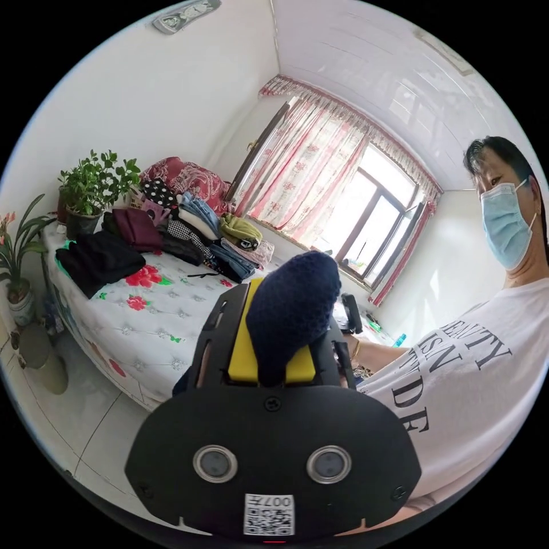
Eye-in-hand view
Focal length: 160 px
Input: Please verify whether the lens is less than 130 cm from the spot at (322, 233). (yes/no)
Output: no
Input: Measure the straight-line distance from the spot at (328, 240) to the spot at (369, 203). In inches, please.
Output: 39.2 in
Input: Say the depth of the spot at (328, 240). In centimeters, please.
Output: 242.6 cm
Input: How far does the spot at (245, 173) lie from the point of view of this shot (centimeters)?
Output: 160.4 cm
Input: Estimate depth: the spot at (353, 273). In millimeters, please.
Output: 2590 mm
